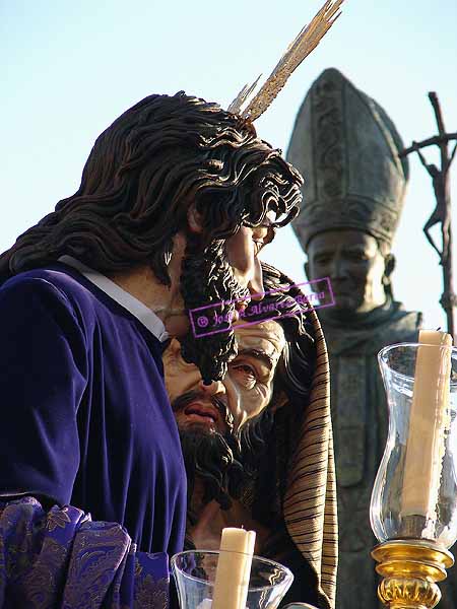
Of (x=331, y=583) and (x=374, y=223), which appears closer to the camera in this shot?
(x=331, y=583)

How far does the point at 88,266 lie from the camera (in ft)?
21.0

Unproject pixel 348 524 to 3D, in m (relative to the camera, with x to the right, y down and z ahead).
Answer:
(0.56, 1.03, 13.78)

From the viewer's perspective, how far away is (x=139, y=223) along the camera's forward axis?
644cm

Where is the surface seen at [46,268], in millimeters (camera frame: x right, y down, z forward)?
(-382, -76, 6186)

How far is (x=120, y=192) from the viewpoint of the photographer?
6.50 metres

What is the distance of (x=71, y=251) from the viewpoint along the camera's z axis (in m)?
6.36

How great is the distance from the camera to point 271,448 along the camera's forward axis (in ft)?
28.6

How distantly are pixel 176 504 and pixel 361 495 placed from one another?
8012 millimetres

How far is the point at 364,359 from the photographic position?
48.9 feet

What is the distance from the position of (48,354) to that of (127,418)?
31 cm

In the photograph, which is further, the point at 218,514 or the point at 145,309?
the point at 218,514

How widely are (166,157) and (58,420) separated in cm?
120

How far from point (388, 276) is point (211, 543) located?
7087 mm

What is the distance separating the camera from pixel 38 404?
5.45 meters

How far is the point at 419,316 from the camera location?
15.5 meters

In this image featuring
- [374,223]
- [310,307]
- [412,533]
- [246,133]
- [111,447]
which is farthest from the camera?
[374,223]

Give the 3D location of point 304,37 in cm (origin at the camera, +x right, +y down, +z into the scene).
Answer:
(19, -68, 746)

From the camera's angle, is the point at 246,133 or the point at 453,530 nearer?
the point at 453,530

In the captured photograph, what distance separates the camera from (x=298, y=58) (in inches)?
295

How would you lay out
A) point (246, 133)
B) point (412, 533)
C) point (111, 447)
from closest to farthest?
point (412, 533) < point (111, 447) < point (246, 133)

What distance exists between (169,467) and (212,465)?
3.14 metres

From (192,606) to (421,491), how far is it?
39cm
